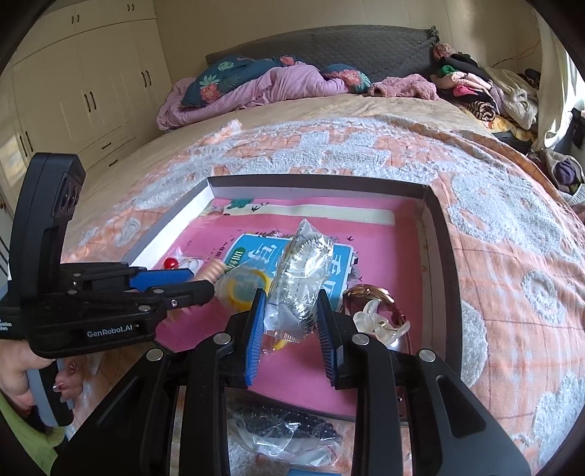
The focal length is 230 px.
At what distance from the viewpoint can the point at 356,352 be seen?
0.228 feet

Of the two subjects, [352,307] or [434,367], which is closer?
[434,367]

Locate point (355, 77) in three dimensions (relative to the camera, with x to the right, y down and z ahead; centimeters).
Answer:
(38.7, -97.7, 104.7)

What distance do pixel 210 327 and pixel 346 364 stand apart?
132 millimetres

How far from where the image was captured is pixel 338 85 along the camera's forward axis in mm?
1093

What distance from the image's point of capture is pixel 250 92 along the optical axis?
1.17m

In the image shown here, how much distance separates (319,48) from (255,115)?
3.746ft

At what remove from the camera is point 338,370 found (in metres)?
0.06

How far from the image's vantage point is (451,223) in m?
0.21

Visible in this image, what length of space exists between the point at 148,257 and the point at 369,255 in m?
0.24

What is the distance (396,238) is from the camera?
0.21 meters

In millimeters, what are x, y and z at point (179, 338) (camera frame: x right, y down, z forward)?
(-93, 82, 160)

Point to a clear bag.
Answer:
[304, 271]

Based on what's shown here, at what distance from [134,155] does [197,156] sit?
87.3cm

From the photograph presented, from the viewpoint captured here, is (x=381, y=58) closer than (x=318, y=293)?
No

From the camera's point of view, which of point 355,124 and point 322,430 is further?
point 355,124

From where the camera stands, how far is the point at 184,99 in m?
1.14

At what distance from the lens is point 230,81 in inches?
43.74
